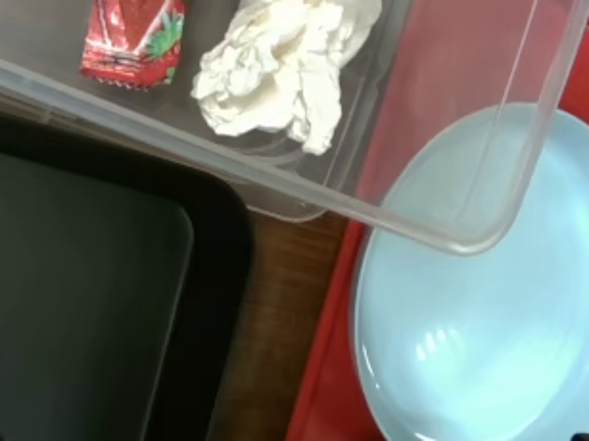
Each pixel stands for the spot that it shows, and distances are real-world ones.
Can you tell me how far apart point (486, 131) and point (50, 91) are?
0.418ft

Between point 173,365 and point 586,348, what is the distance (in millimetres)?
224

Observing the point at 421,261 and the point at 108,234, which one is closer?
the point at 108,234

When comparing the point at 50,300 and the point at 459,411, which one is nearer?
the point at 50,300

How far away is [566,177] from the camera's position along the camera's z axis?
0.322m

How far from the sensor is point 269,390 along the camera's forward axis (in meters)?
0.265

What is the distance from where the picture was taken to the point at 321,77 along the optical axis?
217 millimetres

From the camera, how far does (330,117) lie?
0.218m

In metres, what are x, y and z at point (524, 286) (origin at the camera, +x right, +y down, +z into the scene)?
(0.118, 0.034, 0.317)

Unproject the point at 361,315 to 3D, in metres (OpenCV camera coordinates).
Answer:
(0.029, 0.042, 0.274)

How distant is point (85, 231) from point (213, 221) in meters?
0.048

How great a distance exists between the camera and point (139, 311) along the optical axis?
23.8 centimetres

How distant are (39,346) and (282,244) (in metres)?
0.102

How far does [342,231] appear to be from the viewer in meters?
0.275

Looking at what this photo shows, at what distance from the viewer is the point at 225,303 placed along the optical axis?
0.814 ft

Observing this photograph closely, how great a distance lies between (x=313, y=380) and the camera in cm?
26.8

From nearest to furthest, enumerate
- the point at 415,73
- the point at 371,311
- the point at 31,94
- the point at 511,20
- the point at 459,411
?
the point at 31,94
the point at 511,20
the point at 415,73
the point at 371,311
the point at 459,411

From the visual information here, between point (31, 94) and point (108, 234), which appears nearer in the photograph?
point (31, 94)

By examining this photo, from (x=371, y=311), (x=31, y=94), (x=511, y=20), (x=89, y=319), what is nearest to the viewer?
(x=31, y=94)

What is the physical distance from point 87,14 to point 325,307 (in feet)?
0.484

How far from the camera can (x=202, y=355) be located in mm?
246

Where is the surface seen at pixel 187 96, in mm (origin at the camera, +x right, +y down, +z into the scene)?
(-40, -45, 231)

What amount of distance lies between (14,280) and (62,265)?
0.017m
